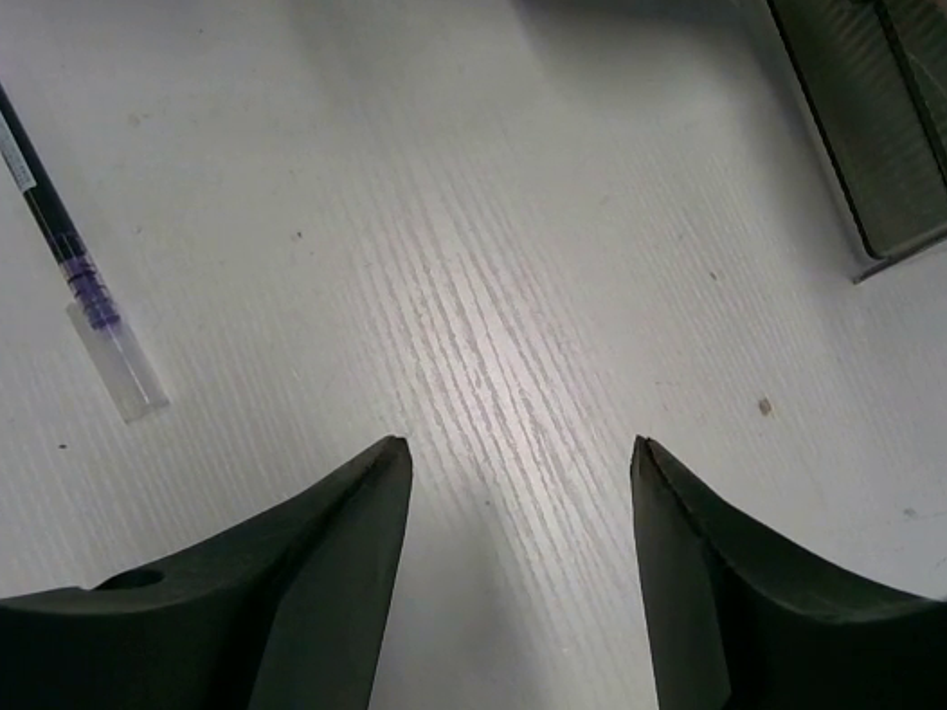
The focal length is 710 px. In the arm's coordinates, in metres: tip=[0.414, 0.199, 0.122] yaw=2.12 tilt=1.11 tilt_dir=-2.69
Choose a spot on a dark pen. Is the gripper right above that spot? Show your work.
Dark pen: at (54, 233)
Going straight down, the gripper lands at: (472, 485)
Offset right in the picture: about -0.142 m
Offset up in the picture: about 0.080 m
Picture right, in the arm's axes = (cos(yaw), sin(yaw)) = (cos(2.12), sin(2.12)) = (-0.522, 0.853)
Picture up, in the arm's axes = (-sin(yaw), cos(yaw)) = (-0.853, -0.522)
Move = offset right * picture right + offset up * picture up = -0.142 * (-0.522, 0.853) + 0.080 * (-0.853, -0.522) = (0.006, -0.163) m
New position = tip + move = (0.414, 0.199) + (0.006, -0.163) = (0.420, 0.036) m
Length of the move = sqrt(0.006^2 + (-0.163)^2) = 0.163 m
Lined up (within 0.02 m)? 0.163 >= 0.02, so no
